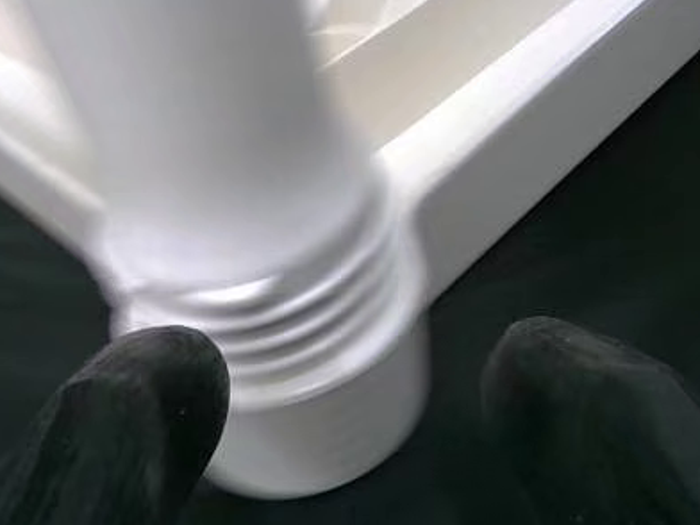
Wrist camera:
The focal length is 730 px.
Question: Give me the range from the camera to the spot at pixel [115, 456]. Report lengths in inches. Number only.
Answer: 2.5

Question: Give me the range from the camera to the spot at pixel [377, 475]. Report lengths in inches. Number only.
Answer: 5.6

Question: Give me the range from the camera to the spot at pixel [250, 520]. Report lengths in inches. Number only.
Answer: 5.5

Question: Give me the range from the camera to the spot at pixel [681, 499]. Report lengths in inches. Number only.
Answer: 2.4

Question: Give me the range from the camera to the spot at pixel [190, 358]. Report lengths in inches. Number only.
Answer: 3.5

Question: Give me the range from the camera to the spot at pixel [174, 511]. Report lengths in inches. Number only.
Answer: 3.2

Question: Give an estimate of the distance between the spot at pixel [190, 358] and the spot at pixel [377, 475]. Report lengths in inches. Number only.
Answer: 2.6

